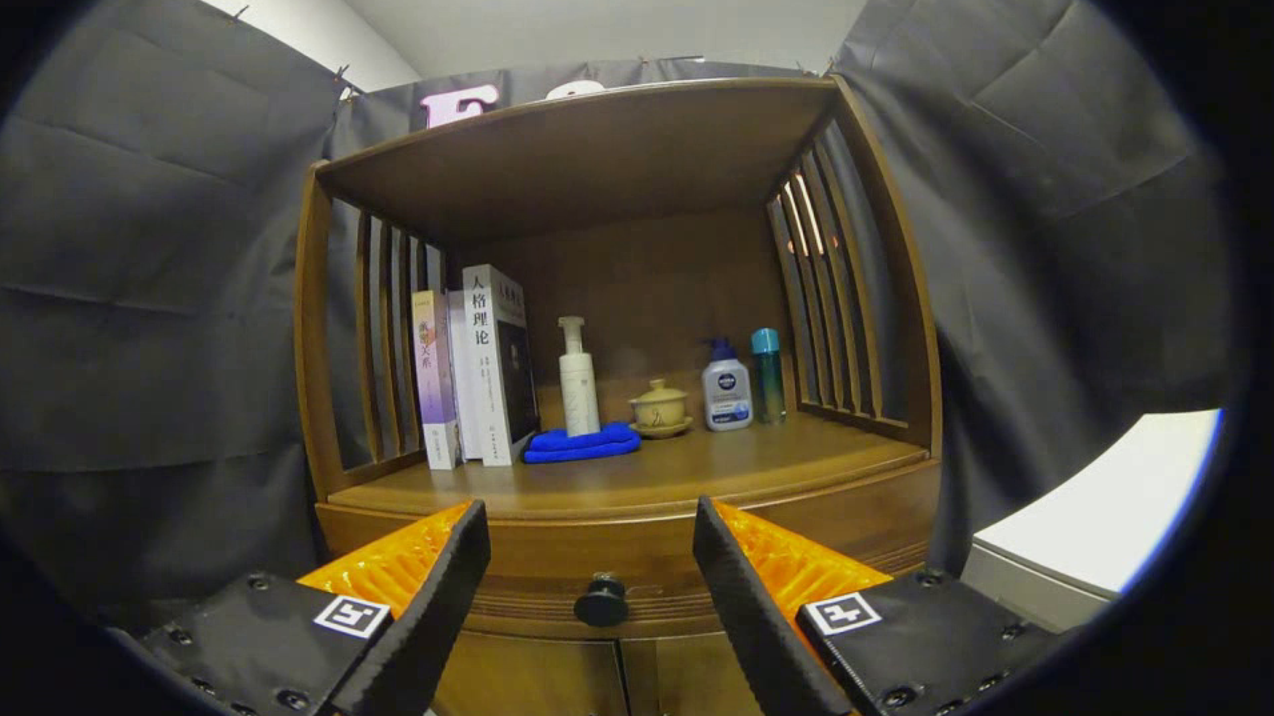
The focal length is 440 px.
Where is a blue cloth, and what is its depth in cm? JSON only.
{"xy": [555, 447], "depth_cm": 46.5}
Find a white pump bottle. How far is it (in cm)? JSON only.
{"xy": [572, 364], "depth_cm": 55.2}
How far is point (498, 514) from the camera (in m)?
0.288
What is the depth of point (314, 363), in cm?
33.7
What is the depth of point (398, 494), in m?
0.336
